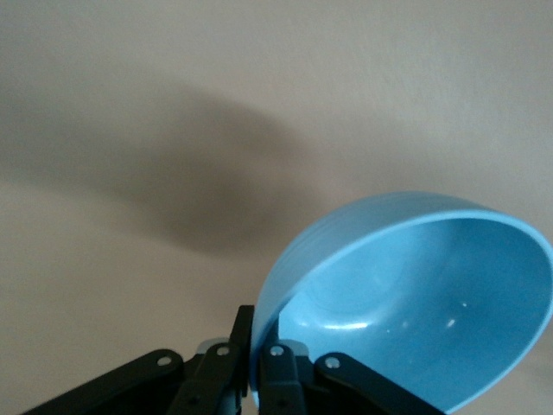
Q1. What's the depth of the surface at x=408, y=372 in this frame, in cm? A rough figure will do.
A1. 19 centimeters

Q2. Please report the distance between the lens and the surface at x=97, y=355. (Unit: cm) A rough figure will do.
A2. 35 centimeters

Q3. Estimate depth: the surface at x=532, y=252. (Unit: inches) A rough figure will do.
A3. 6 inches

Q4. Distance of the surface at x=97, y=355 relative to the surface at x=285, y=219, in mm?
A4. 252 millimeters

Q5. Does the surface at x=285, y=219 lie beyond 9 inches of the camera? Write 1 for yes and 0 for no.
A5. 1

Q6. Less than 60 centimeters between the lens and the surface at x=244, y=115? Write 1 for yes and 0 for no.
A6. 1

